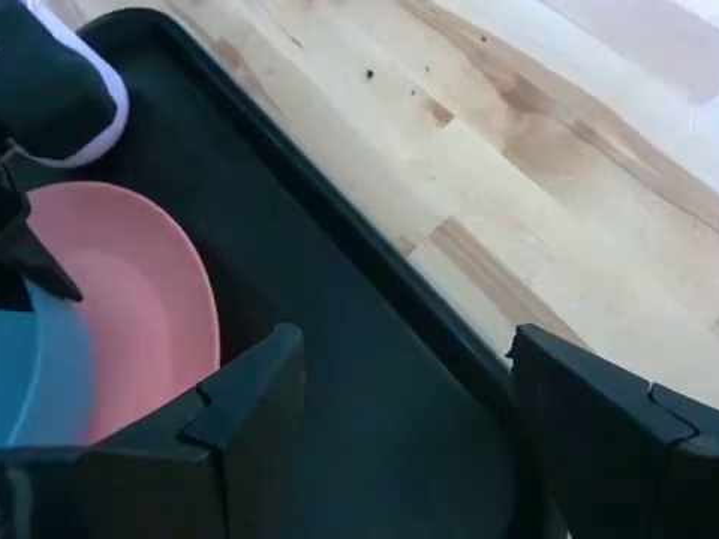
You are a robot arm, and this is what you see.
Point (656,485) nearer to the lens than point (394,367)? Write 1 for yes and 0 for no.
1
Point (556,403) nearer to the lens than point (282,192)? Write 1 for yes and 0 for no.
1
Point (489,443) nearer to the lens than point (318,334)? Write 1 for yes and 0 for no.
1
